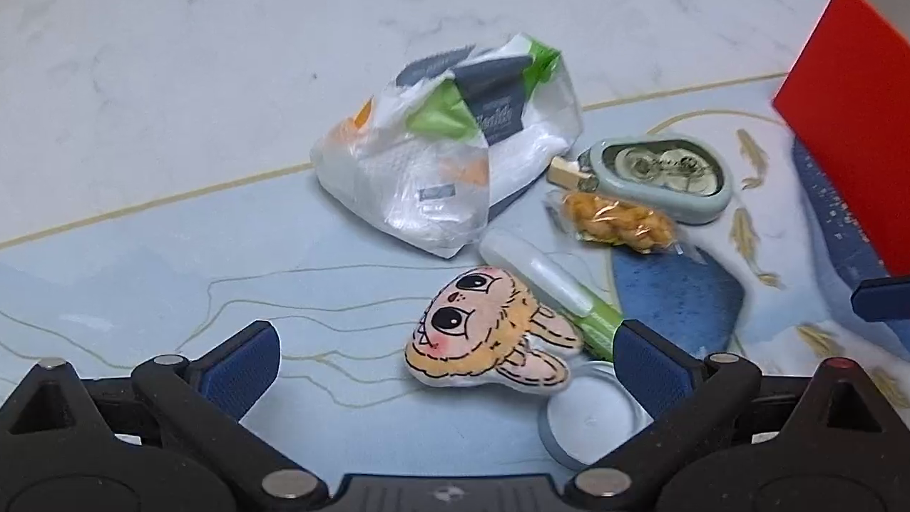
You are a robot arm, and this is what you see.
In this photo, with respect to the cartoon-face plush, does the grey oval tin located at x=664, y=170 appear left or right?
right
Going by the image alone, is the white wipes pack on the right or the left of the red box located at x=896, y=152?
left
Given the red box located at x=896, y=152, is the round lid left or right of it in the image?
left
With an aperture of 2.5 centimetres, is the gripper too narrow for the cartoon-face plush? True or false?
true
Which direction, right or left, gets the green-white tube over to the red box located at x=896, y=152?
right
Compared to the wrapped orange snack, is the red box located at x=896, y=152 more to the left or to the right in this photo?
right
